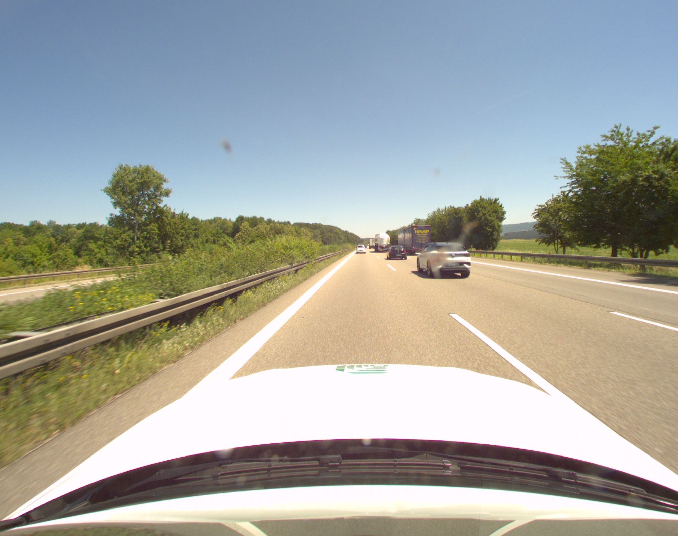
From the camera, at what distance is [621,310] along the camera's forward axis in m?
6.88

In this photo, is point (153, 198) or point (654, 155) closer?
point (654, 155)

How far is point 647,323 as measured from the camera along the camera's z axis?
575 cm

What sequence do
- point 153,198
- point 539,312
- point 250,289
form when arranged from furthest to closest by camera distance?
point 153,198, point 250,289, point 539,312

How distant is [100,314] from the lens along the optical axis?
14.6 ft

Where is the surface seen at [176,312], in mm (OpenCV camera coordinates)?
(-2734, 718, 5742)

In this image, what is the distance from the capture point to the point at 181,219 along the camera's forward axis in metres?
46.7

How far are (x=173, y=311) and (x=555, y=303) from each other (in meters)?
8.44

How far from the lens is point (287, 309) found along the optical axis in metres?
7.95

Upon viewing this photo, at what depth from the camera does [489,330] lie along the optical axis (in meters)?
5.63

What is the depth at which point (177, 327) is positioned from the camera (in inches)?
228

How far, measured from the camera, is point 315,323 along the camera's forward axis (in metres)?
6.48

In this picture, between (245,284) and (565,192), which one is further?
(565,192)

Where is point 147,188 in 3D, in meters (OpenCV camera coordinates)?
(-21.20, -8.82, 36.77)

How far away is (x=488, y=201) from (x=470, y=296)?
1764 inches

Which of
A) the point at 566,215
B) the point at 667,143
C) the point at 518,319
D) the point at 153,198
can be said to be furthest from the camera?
the point at 153,198

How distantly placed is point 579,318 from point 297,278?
9786 mm

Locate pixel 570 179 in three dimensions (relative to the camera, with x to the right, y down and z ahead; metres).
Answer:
(19.85, -7.47, 26.16)

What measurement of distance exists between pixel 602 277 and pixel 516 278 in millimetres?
3917

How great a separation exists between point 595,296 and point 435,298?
4.47 meters

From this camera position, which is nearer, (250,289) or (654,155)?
(250,289)

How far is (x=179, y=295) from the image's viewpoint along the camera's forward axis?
230 inches

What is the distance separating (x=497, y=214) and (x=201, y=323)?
165 feet
